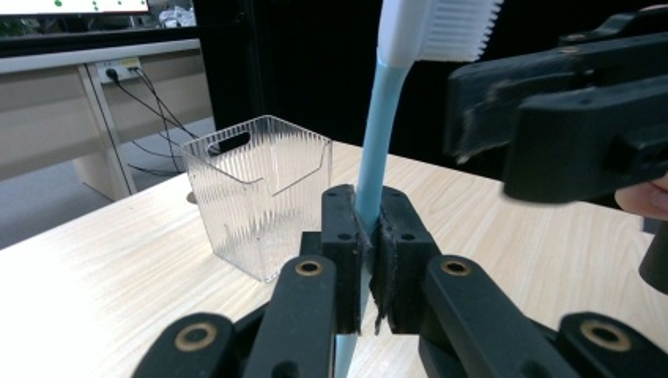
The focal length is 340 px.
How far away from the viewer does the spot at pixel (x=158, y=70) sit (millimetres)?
1435 millimetres
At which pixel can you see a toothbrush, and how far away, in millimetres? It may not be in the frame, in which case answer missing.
(x=377, y=161), 86 millimetres
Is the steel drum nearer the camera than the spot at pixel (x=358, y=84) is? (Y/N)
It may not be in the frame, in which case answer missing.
missing
